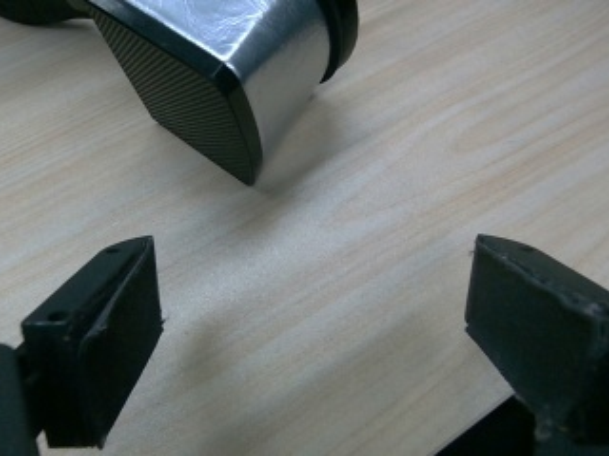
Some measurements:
The z-distance from the camera to point [235, 342] is 12 cm.
The distance from the camera to point [193, 306] is 12 cm.
Point [600, 69] is at a depth of 16 cm.
The camera is separated from point [39, 31] by 18 cm.
